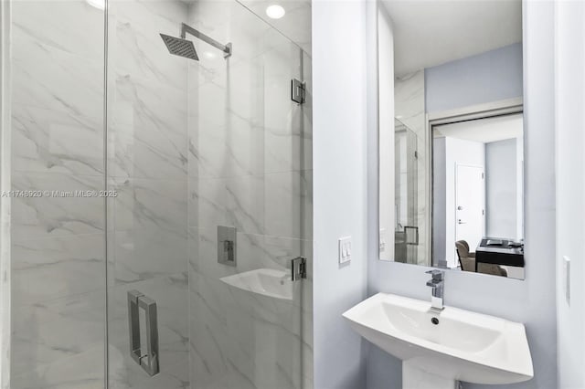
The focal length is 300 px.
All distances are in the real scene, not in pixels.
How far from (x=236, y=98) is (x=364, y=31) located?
3.23ft

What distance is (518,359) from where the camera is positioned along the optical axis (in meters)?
0.98

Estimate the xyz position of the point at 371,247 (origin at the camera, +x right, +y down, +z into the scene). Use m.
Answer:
(0.43, 0.29, 1.66)

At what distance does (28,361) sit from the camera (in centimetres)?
74

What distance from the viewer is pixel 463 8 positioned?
4.69 feet

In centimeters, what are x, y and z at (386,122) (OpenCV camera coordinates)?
(51, -39, 164)

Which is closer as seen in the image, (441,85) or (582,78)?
(582,78)

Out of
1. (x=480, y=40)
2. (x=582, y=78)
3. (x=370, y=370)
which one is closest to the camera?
(x=582, y=78)

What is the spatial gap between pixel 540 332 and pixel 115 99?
1722mm

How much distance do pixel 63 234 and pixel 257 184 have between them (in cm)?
62

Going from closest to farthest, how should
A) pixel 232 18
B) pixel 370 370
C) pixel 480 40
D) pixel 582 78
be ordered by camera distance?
1. pixel 582 78
2. pixel 232 18
3. pixel 480 40
4. pixel 370 370

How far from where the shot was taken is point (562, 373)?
3.49 feet

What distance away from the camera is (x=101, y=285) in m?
0.82

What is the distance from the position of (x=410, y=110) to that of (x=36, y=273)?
162 centimetres

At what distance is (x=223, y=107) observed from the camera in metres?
1.06

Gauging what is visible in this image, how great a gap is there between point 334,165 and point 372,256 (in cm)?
58

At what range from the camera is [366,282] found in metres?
1.65

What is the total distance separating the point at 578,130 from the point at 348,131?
862 mm

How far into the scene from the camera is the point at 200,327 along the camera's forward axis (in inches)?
39.8

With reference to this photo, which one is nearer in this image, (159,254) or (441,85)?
(159,254)

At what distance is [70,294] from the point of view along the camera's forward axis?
778mm

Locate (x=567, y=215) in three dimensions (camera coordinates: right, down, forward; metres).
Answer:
(0.88, 0.07, 0.97)

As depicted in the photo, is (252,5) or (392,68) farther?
(392,68)
